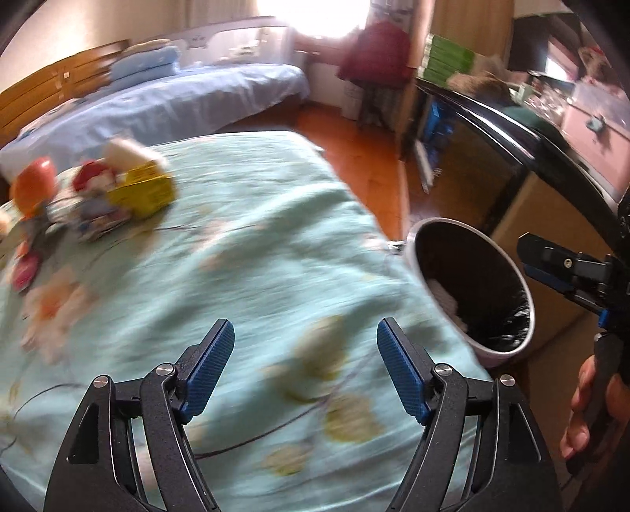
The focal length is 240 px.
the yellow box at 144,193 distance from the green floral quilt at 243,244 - 11.2 centimeters
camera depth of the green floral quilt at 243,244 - 18.5 centimeters
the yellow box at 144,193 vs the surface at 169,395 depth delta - 12.2 centimeters
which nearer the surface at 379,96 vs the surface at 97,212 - the surface at 97,212
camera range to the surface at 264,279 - 17.2 centimeters
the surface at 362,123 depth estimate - 205.4 centimeters
